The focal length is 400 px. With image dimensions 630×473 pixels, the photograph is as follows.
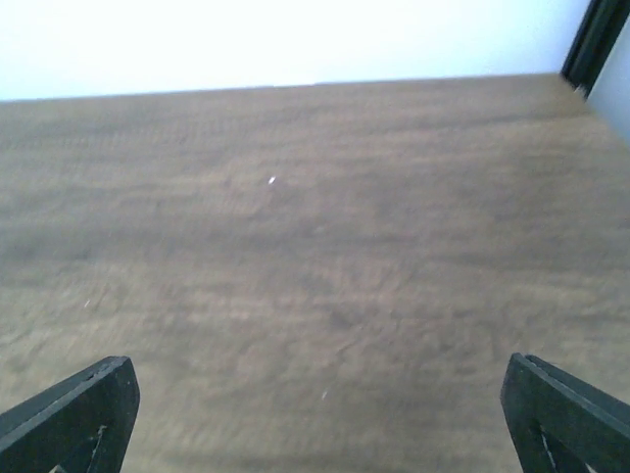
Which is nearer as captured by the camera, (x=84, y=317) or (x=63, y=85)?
(x=84, y=317)

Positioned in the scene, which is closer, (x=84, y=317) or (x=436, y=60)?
(x=84, y=317)

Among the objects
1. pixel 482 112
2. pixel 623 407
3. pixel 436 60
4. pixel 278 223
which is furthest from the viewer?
pixel 436 60

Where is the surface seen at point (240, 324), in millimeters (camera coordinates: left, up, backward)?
(44, -52, -234)

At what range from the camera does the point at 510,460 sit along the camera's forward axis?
0.178 meters

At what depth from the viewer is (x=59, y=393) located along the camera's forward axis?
73 mm

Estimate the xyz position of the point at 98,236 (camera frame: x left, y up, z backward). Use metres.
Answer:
(0.160, 0.000, -0.291)

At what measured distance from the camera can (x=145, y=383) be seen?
21.1 centimetres

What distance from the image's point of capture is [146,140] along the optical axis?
0.378m

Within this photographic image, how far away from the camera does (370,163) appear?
13.21 inches

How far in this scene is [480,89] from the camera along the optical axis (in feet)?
1.366

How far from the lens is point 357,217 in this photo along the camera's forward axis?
292 mm

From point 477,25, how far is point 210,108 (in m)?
0.301

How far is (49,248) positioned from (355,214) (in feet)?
0.734

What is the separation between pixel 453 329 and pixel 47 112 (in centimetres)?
46.0

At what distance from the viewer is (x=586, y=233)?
27.1cm

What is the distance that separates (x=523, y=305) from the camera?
23.4cm

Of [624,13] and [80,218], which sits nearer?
[80,218]

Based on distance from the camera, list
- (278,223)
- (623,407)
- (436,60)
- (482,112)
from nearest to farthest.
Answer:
(623,407) → (278,223) → (482,112) → (436,60)

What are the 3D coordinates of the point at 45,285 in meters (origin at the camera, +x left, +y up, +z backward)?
(0.179, -0.033, -0.261)

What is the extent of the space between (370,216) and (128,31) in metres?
0.344

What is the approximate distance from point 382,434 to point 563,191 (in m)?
0.231

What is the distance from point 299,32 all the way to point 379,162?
0.199 m
